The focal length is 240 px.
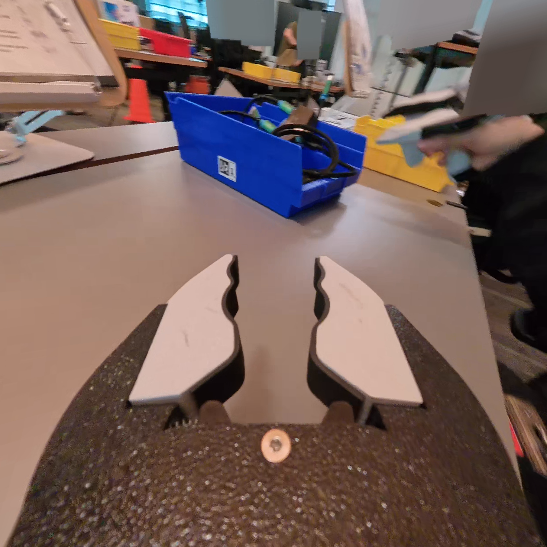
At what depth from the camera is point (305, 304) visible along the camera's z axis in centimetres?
24.4

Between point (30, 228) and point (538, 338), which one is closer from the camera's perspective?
point (30, 228)

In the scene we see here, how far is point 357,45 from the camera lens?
3.353 feet

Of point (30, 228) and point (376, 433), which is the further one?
point (30, 228)

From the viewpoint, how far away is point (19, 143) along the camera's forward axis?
1.288 feet

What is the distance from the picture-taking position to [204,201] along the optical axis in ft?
1.218

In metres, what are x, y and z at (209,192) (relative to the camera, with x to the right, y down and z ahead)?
(-0.103, -0.131, 0.397)

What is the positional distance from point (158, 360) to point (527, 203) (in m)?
0.456

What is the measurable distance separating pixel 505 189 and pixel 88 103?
58.0cm

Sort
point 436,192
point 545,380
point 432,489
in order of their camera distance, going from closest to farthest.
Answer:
point 432,489, point 545,380, point 436,192

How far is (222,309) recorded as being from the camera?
0.291 feet

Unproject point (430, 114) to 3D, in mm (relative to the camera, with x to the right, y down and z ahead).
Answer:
(200, -201, 311)

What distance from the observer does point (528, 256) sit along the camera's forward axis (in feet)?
1.096

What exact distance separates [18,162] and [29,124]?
7.5cm

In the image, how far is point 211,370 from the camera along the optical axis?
6.7 cm

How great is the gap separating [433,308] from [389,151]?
52.7 cm

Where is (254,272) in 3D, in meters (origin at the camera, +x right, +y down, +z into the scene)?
(-0.022, -0.001, 0.267)

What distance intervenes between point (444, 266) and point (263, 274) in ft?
0.879

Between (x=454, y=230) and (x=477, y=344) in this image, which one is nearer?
(x=477, y=344)

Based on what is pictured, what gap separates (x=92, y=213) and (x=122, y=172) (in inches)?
5.26

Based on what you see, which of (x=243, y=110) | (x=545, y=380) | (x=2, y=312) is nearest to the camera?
(x=2, y=312)

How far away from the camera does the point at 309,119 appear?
45.7cm

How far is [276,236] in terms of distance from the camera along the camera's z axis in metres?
0.331
